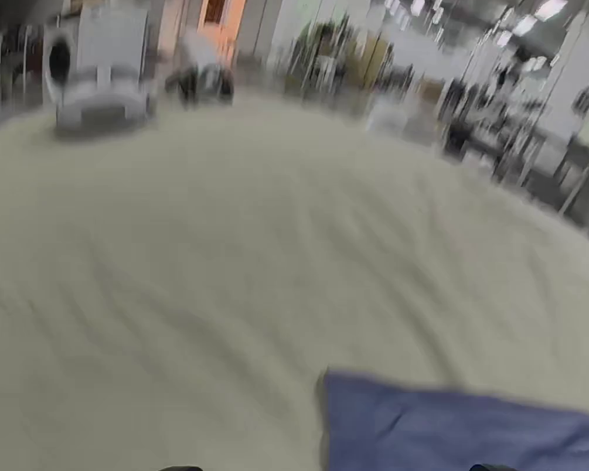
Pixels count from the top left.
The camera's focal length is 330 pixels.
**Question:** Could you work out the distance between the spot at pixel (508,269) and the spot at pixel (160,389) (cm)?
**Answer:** Around 41.2 cm, point to point.

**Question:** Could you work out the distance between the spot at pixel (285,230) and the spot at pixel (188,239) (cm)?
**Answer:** Around 9.3 cm, point to point.

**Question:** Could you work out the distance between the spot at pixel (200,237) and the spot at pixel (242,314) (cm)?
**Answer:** Around 9.8 cm, point to point.

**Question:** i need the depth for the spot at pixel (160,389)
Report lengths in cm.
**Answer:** It's roughly 16.4 cm from the lens.

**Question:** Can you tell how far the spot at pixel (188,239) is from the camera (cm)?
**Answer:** I'd estimate 28.4 cm.

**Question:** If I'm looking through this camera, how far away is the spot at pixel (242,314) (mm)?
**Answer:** It's 223 mm away.

